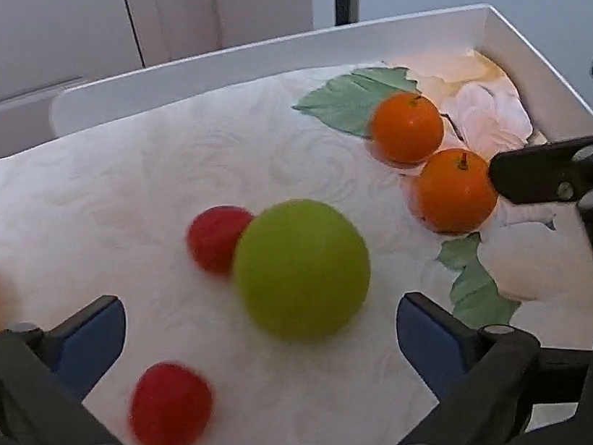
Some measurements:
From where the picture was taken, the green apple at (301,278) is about 0.188 meters away.
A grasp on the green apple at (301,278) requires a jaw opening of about 0.050 meters.
